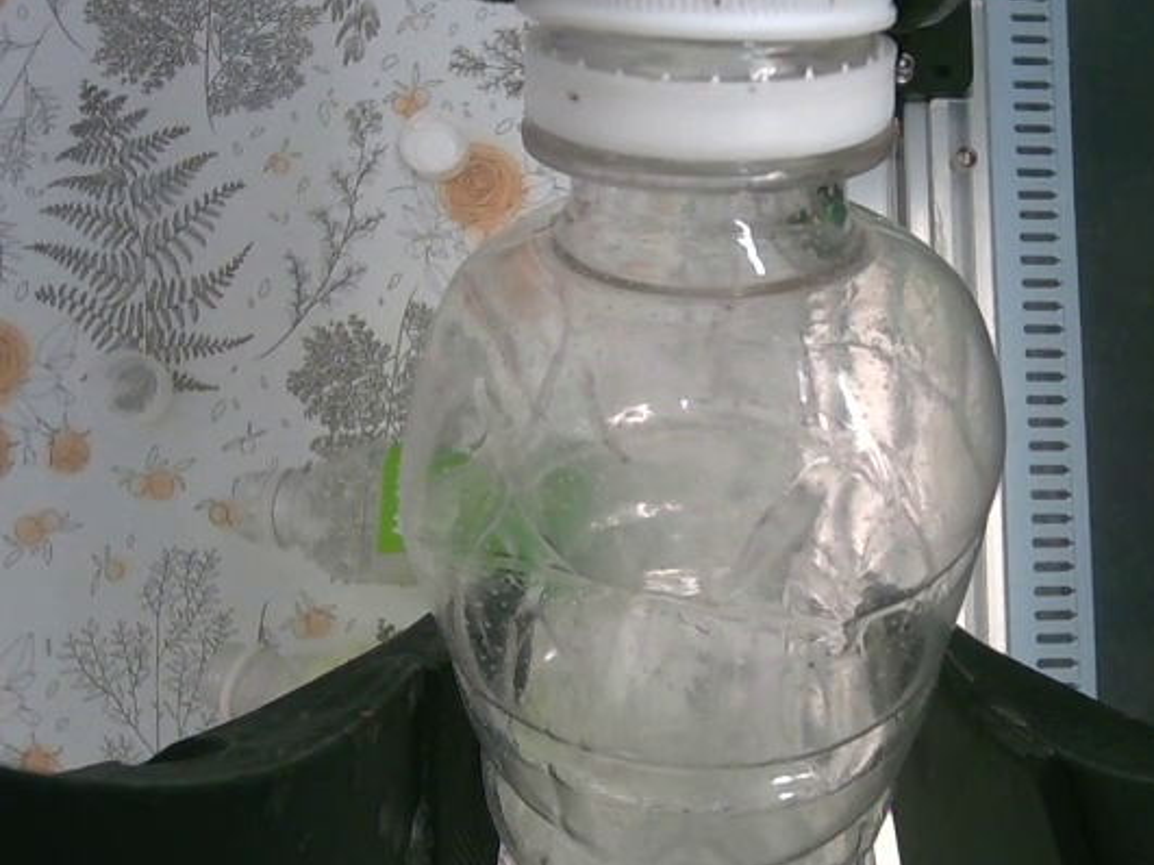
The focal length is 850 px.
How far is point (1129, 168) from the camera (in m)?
0.407
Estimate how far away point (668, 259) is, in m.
0.071
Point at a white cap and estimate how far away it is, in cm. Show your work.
Pixel: (431, 146)
Opposite edges: (408, 121), (459, 172)
Size in the image = √((459 - 408)² + (172 - 121)²) = 72 px
Actual size ≈ 3.4 cm
Depth = focal length × actual size / size in the image = 850 × 3.4 / 72 = 40.1 cm
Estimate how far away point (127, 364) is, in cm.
38.3
